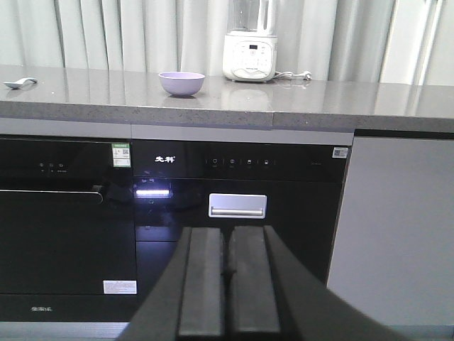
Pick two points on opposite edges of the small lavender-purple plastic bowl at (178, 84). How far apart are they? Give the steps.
Physical size: about 11.6 cm
Edge pixels: (161, 84), (202, 84)
Size in pixels = 202 - 161 = 41 px
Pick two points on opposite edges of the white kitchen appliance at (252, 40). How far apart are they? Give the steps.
Physical size: about 19.0 cm
Edge pixels: (225, 40), (277, 40)
Size in pixels = 277 - 225 = 52 px
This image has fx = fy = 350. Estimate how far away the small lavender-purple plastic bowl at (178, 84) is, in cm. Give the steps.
Distance from the camera = focal length * physical size / size in pixels = 350 * 11.6 / 41 = 99.0 cm
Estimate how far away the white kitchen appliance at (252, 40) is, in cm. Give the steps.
Distance from the camera = focal length * physical size / size in pixels = 350 * 19.0 / 52 = 127.9 cm
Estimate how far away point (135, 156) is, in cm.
94.1
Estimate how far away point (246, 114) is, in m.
0.90
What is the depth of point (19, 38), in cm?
144.7
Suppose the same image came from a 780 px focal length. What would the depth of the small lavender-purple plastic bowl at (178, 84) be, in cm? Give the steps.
Distance from the camera = focal length * physical size / size in pixels = 780 * 11.6 / 41 = 220.7 cm
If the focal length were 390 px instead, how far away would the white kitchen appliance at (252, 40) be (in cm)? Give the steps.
Distance from the camera = focal length * physical size / size in pixels = 390 * 19.0 / 52 = 142.5 cm
